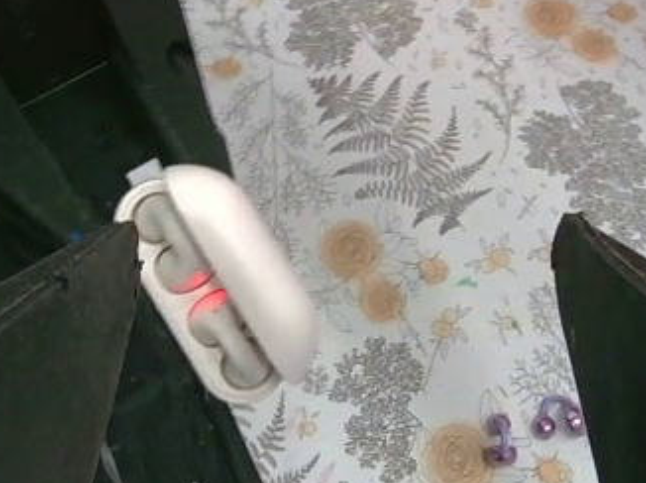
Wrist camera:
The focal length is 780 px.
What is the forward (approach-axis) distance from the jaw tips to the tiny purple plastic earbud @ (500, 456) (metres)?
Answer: 0.066 m
